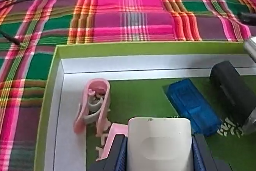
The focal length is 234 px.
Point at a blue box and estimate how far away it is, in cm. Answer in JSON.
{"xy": [190, 105], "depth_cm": 18.5}
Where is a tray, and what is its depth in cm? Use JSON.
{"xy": [52, 110], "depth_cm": 16.7}
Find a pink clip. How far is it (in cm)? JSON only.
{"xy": [93, 103], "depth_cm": 18.1}
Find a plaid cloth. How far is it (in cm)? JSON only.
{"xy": [119, 11], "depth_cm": 29.5}
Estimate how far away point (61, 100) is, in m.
0.19
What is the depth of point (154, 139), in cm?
11.0
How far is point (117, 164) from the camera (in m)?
0.09
